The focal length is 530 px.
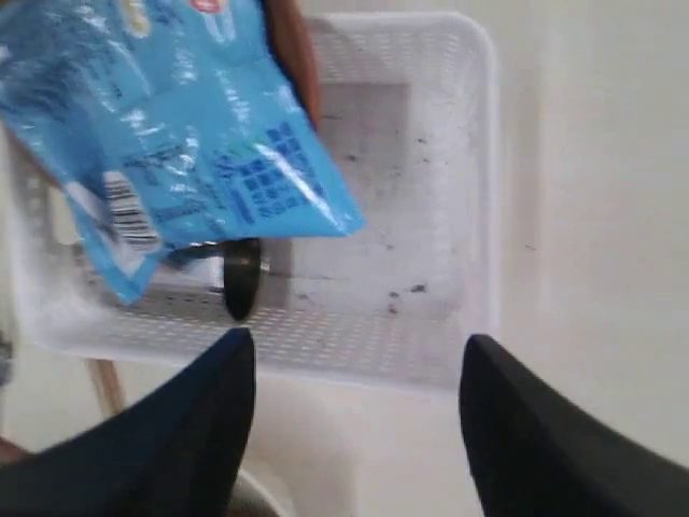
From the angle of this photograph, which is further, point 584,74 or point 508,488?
point 584,74

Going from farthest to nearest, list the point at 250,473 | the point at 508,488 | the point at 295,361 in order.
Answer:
the point at 250,473, the point at 295,361, the point at 508,488

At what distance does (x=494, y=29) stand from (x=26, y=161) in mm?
238

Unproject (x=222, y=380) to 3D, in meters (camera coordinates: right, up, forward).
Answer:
(-0.021, -0.025, 0.094)

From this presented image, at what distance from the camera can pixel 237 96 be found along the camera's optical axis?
19.8 cm

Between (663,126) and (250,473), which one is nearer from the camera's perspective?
(663,126)

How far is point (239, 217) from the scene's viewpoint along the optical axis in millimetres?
210

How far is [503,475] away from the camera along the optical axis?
0.302 ft

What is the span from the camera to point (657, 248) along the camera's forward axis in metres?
0.271

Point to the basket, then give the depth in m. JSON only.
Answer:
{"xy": [479, 194], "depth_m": 0.287}

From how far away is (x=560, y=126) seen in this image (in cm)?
27.7

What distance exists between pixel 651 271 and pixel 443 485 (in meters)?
0.162

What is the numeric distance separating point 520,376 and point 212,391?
0.178 ft

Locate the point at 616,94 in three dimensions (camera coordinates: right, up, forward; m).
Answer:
(0.138, 0.072, 0.270)

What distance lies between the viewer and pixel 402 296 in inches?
11.82

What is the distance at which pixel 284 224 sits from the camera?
207 millimetres

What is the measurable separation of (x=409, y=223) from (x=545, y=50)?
113 mm

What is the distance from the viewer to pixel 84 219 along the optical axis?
230 mm
